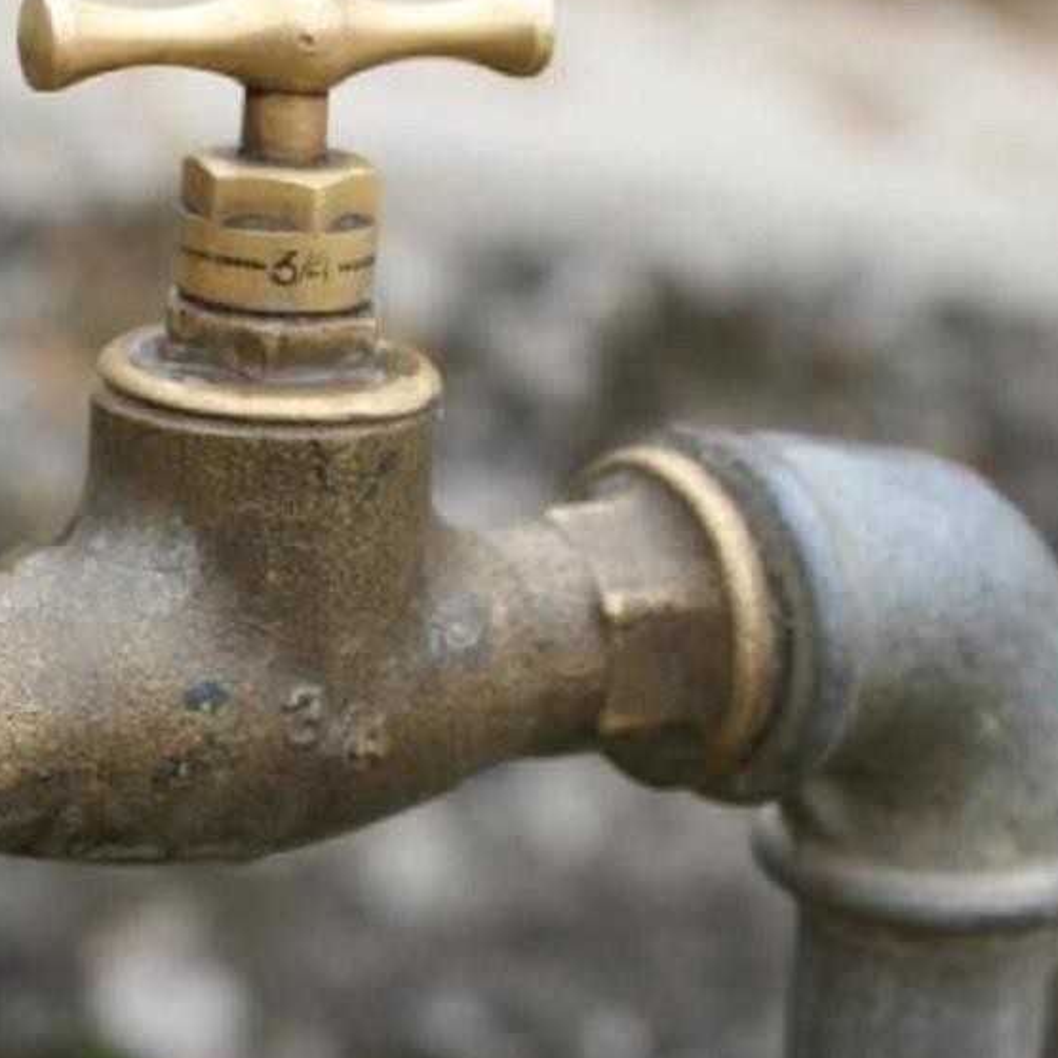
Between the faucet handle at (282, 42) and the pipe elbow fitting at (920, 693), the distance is 9.5 cm.
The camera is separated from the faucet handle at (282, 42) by 45.6 cm.
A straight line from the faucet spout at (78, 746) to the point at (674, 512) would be 6.9 cm long.
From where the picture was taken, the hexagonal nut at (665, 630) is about 49.3 cm away.
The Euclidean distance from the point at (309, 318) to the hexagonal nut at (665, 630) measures 5.2 cm.
